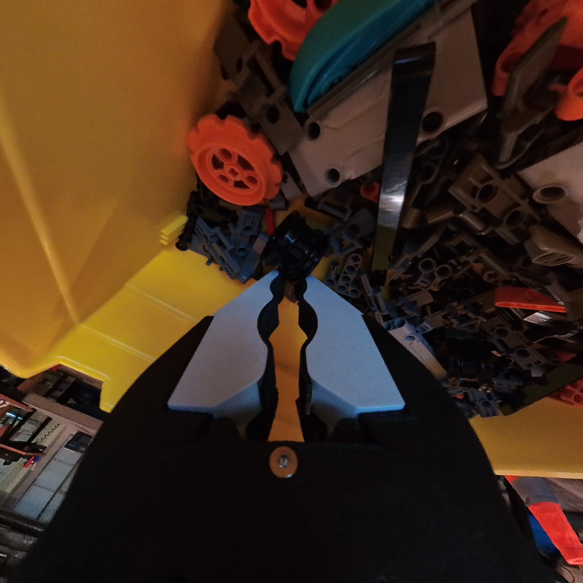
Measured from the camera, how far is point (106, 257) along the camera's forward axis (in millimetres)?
99

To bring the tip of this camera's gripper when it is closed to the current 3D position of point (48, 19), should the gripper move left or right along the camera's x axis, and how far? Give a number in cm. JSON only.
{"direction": "left", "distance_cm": 4.1}

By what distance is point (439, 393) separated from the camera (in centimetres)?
6.7

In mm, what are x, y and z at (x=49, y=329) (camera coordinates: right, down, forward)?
(-95, 15, 96)

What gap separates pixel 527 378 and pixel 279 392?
0.499 ft

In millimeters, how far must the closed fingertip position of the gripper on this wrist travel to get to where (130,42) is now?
112

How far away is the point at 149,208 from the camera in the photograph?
105 mm

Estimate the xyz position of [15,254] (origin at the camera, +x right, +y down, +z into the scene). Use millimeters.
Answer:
(-73, -10, 64)

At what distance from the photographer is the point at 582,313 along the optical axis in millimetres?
91

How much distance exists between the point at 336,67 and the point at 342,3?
0.012 meters

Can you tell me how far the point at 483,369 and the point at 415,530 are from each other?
0.424ft

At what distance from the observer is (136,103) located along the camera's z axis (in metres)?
0.068

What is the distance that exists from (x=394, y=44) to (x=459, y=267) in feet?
0.290

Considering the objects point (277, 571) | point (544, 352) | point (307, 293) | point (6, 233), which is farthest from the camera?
point (544, 352)

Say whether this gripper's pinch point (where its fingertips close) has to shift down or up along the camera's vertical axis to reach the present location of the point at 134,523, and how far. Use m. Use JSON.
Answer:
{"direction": "down", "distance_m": 0.055}

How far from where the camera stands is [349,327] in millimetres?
90

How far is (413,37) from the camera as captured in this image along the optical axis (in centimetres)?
5.8

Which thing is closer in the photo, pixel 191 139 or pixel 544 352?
pixel 191 139

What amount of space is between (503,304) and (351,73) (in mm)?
116

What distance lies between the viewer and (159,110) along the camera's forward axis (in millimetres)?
76

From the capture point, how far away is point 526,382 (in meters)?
0.151

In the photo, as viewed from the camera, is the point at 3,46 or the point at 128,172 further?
the point at 128,172

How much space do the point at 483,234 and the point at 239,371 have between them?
0.097m

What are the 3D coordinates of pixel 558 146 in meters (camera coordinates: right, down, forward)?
(0.073, -0.040, 0.067)

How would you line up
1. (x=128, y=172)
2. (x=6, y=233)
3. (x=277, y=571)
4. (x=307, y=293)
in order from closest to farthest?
(x=277, y=571)
(x=6, y=233)
(x=128, y=172)
(x=307, y=293)

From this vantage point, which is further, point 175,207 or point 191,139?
point 175,207

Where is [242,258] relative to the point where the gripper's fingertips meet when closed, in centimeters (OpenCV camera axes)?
(-2.9, -0.5, -0.7)
